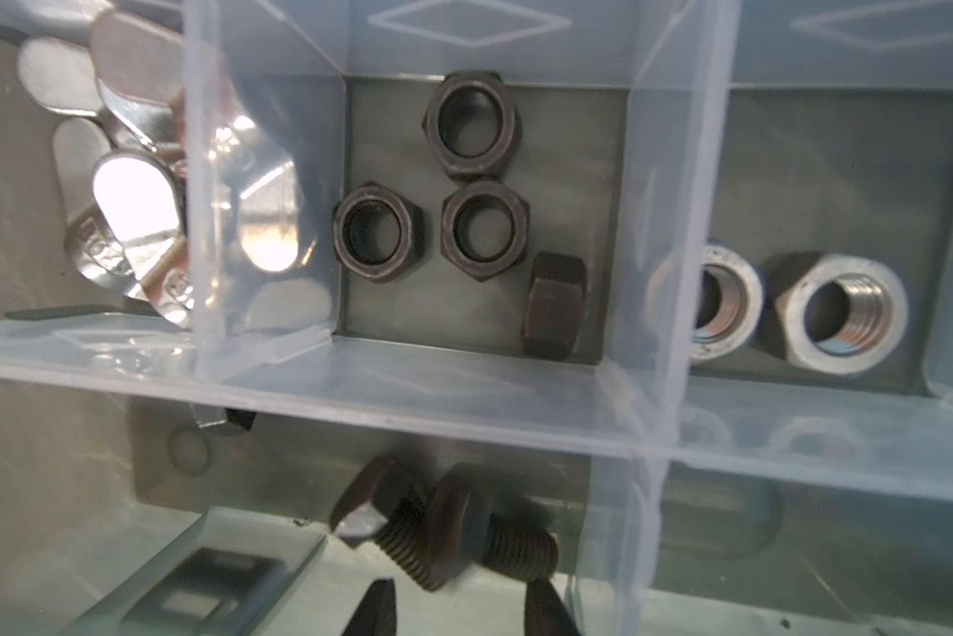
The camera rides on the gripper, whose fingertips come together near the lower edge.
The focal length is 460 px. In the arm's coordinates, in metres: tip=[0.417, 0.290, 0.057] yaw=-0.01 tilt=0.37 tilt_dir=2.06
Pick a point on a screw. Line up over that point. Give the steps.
Screw: at (472, 534)
Where the gripper would land: (469, 544)
Error right in the picture: about 0.000 m
Error up in the picture: about 0.001 m
Picture right, in the arm's axes = (cos(yaw), sin(yaw)) = (cos(-0.01), sin(-0.01)) = (1.000, -0.010)
Picture up, in the arm's axes = (-sin(yaw), cos(yaw)) = (0.010, 1.000)
Move = error right * picture right + error up * picture up = 0.000 * (1.000, -0.010) + 0.001 * (0.010, 1.000) = (0.000, 0.001) m
New position = tip + move = (0.417, 0.290) + (0.000, 0.001) = (0.417, 0.291) m
Length of the move = sqrt(0.000^2 + 0.001^2) = 0.001 m
Lined up before moving (within 0.02 m)? 0.001 < 0.02, so yes
